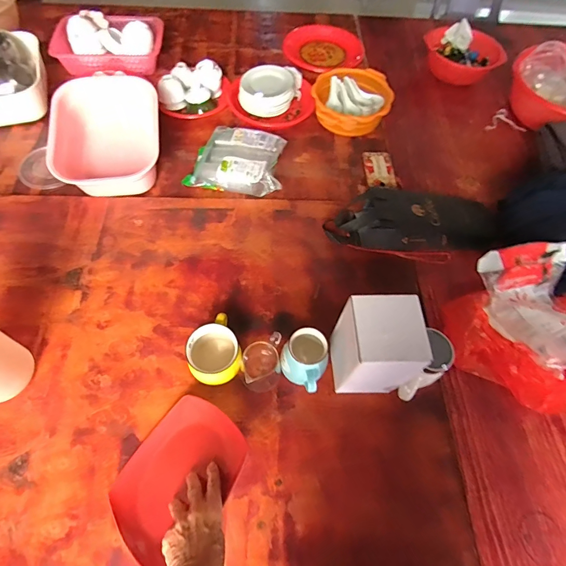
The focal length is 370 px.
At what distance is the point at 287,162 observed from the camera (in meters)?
0.988

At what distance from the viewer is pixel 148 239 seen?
2.705ft

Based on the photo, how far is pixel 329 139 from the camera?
1.010 meters

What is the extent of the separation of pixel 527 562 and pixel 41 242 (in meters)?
1.083

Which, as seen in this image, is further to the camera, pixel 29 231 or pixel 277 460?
pixel 29 231

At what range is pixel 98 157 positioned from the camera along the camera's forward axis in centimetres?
89.0

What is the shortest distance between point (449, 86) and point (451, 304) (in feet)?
2.518

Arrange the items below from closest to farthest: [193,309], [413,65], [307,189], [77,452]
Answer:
[77,452]
[193,309]
[307,189]
[413,65]

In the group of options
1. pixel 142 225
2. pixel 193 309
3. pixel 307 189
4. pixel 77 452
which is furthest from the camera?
pixel 307 189

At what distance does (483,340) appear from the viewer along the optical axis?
697 mm

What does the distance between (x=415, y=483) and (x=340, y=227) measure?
1.744 feet

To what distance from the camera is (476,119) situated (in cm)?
107.8

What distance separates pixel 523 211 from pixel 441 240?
0.185 meters

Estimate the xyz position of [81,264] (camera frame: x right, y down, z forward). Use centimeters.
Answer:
(-43.4, -4.0, 78.6)

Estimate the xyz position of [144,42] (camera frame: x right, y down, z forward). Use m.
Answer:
(-0.416, -0.720, 1.095)

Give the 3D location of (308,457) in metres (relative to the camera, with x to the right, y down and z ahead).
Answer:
(0.043, 0.301, 0.629)

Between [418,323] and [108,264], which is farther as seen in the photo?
[108,264]

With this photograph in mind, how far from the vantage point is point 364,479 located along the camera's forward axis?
625 millimetres

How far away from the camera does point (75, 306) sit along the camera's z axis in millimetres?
741

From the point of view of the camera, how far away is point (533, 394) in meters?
0.658

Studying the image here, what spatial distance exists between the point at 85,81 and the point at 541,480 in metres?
1.263

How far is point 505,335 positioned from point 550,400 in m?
0.132

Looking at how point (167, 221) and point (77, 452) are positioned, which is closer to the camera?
point (77, 452)
